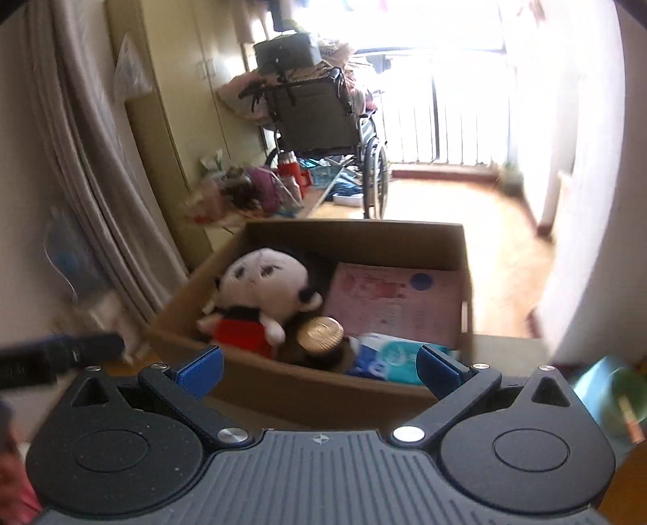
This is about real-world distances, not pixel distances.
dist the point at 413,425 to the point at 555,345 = 85.3 cm
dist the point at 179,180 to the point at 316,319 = 108.1 cm
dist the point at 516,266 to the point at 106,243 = 165.9 cm
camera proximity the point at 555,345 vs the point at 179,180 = the point at 555,345
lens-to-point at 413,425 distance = 6.1 cm
